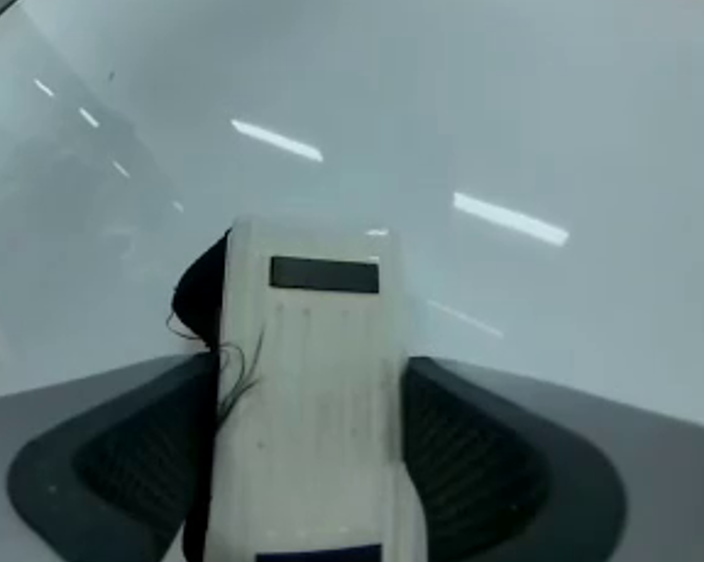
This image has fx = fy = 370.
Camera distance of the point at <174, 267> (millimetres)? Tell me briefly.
Close to 151 mm.
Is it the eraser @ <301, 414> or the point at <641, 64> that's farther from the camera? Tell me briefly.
The point at <641, 64>, by depth.
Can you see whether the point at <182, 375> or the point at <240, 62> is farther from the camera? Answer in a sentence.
I think the point at <240, 62>.
